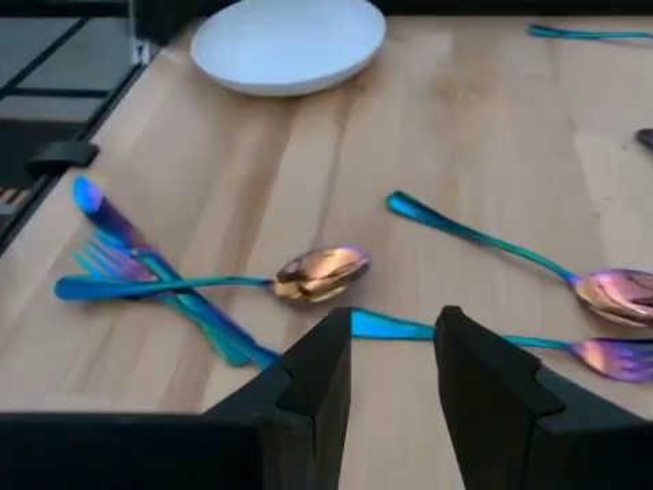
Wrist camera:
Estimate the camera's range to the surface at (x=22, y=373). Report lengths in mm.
271 millimetres.
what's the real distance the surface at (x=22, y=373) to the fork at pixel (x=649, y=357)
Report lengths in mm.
The distance is about 359 millimetres.
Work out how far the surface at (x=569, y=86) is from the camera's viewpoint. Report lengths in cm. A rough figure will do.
The depth is 39 centimetres.
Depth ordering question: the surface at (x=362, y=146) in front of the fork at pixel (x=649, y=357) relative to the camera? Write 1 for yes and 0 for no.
0
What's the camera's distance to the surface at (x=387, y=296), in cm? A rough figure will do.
27 centimetres, roughly.
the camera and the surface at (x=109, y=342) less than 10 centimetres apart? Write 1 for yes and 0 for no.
0
